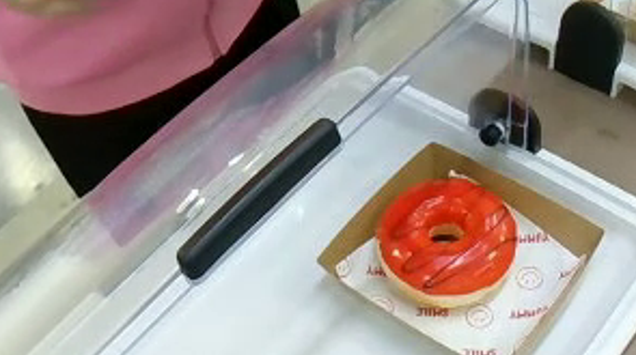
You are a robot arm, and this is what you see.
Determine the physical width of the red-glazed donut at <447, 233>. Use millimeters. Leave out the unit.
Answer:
88
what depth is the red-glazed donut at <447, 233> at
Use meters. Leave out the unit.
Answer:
0.511
